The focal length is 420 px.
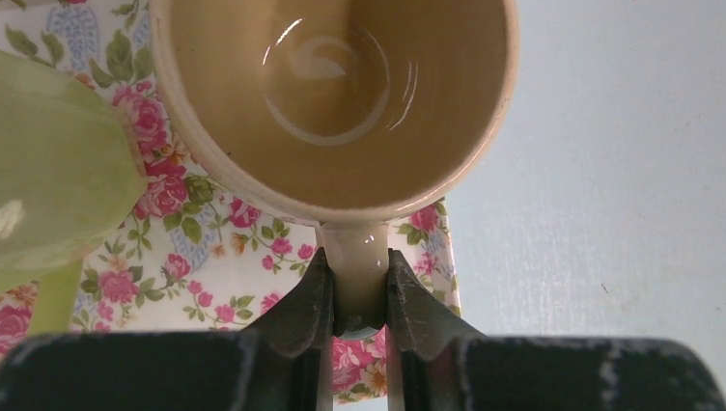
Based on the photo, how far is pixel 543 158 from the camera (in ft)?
0.66

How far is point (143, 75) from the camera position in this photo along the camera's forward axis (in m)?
0.19

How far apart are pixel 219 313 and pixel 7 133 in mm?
121

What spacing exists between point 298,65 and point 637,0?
0.16 m

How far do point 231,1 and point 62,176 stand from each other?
0.242ft

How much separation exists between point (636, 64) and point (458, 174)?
0.15 meters

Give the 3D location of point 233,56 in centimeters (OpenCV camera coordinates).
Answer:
(-4.3, -5.0, 13.9)

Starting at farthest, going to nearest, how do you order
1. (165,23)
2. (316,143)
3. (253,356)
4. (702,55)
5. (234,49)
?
(702,55) > (316,143) > (234,49) > (165,23) > (253,356)

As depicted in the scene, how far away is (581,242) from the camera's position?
207mm

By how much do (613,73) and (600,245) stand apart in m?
0.09

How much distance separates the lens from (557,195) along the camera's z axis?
204mm

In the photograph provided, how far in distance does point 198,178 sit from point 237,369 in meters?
0.17

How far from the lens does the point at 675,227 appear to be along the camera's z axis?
8.18 inches

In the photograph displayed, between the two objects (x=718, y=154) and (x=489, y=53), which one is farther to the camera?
(x=718, y=154)

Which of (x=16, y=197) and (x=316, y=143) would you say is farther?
(x=316, y=143)

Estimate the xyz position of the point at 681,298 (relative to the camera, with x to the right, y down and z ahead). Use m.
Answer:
(0.167, 0.049, 0.212)

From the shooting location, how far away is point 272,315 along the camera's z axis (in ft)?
0.28

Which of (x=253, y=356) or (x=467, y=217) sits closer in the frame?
(x=253, y=356)

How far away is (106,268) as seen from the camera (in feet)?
0.65

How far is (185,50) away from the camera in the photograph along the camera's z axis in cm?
10.9

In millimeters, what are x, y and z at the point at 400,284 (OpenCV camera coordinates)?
(10, 20, 106)

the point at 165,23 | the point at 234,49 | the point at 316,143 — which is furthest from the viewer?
the point at 316,143

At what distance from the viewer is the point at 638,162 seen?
0.20 m
